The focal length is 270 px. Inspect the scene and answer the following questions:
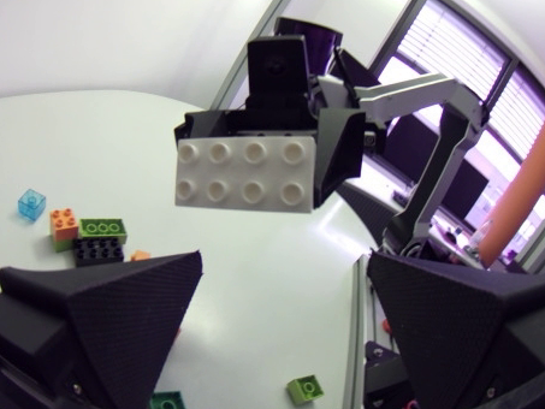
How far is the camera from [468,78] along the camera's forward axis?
187.2 cm

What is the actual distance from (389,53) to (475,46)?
37.82 inches

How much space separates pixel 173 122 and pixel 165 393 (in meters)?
0.724

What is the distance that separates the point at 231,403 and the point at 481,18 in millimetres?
2818

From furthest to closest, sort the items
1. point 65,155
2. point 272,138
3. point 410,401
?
point 65,155 > point 410,401 > point 272,138

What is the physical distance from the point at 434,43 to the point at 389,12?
0.558 m

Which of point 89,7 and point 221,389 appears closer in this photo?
point 221,389

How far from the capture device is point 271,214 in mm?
607

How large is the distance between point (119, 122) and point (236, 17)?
829 millimetres

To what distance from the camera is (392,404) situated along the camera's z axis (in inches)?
9.27

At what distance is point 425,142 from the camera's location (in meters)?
1.626

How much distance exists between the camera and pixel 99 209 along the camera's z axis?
344mm

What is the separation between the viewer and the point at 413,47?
1950mm

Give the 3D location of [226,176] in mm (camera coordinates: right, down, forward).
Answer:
(-19, -11, 110)

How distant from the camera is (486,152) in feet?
6.574

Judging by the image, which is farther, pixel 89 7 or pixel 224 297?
pixel 89 7

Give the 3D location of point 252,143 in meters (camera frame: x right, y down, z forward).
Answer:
(-0.008, -0.024, 0.107)

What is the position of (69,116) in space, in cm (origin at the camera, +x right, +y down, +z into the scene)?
(-46.6, -19.0, 47.1)

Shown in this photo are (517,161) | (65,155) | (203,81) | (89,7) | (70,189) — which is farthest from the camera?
(517,161)

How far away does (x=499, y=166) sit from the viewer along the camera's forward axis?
2011 mm

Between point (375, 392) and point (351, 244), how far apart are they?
47.1 centimetres

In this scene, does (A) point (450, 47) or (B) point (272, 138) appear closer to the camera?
(B) point (272, 138)

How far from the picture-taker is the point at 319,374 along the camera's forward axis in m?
0.309
